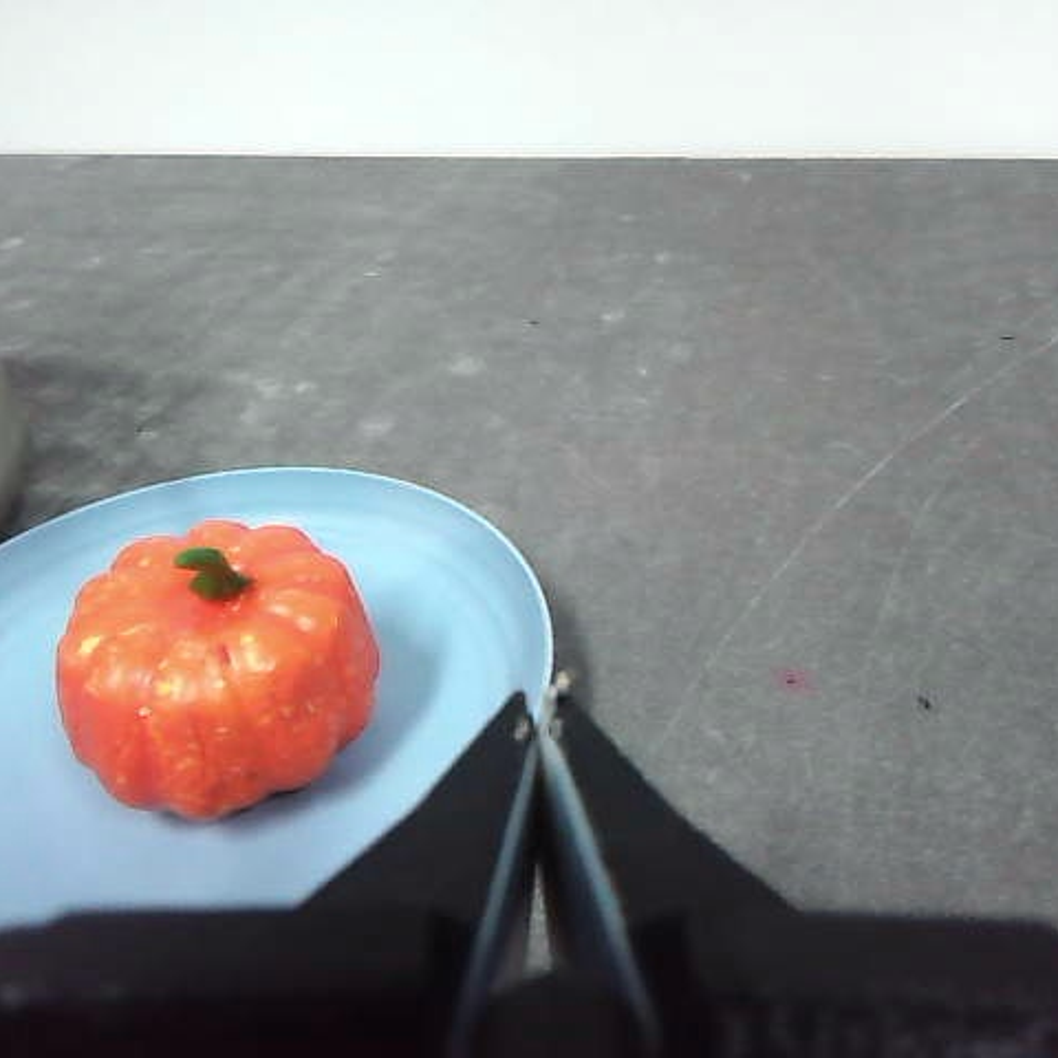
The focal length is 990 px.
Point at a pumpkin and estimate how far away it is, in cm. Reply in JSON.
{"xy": [217, 660], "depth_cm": 23.6}
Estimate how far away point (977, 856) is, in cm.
24.6
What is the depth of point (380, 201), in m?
0.682
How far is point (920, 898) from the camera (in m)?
0.238
